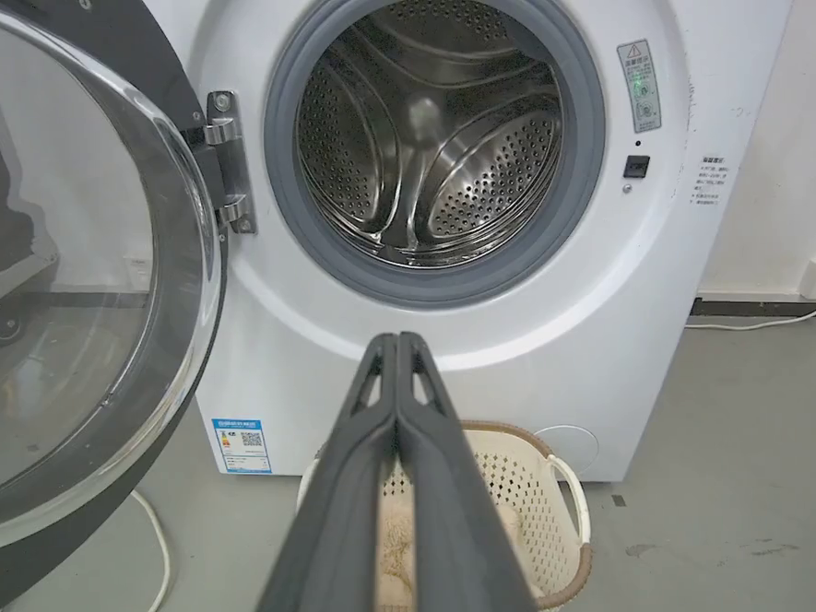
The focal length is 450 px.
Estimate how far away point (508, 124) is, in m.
0.765
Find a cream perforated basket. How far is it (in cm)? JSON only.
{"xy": [517, 459], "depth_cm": 59.8}
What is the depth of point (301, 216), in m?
0.489
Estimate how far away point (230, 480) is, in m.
0.703
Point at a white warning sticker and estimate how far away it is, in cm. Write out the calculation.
Position in the image: (632, 52)
Endpoints: (632, 42), (651, 129)
Span in pixels = sqrt((651 - 632)^2 + (129 - 42)^2) = 89 px
Physical span: about 8.0 cm
Distance = focal length * physical span / span in pixels = 450 * 8.0 / 89 = 40.4 cm
